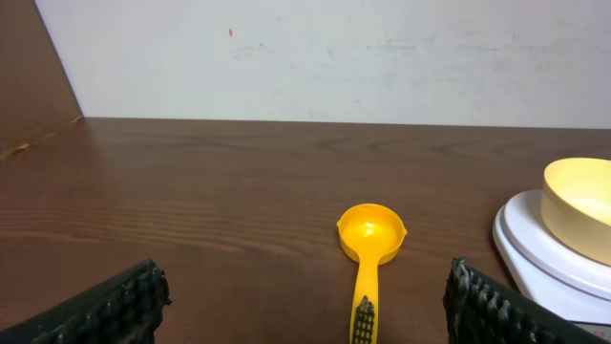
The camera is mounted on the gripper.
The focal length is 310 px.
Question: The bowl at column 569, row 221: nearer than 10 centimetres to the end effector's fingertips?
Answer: no

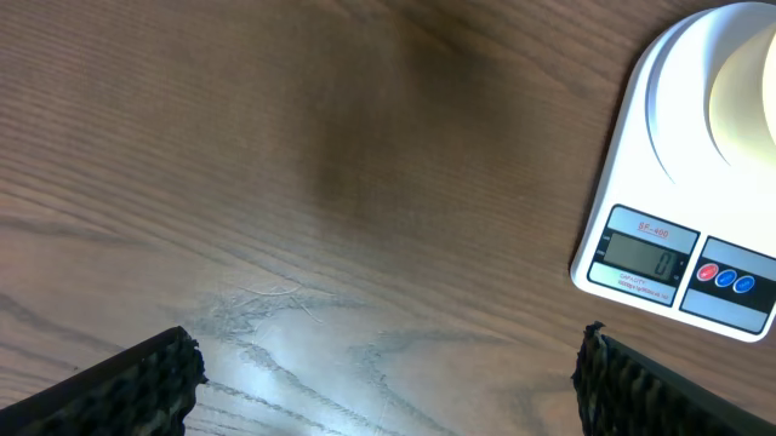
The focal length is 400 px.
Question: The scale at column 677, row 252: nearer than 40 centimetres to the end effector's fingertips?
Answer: yes

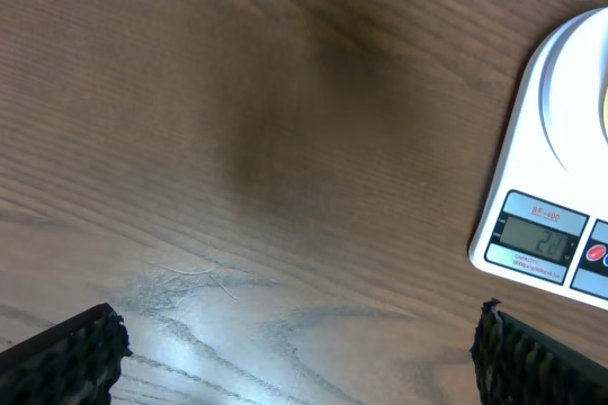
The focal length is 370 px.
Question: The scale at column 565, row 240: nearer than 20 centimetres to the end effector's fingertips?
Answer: no

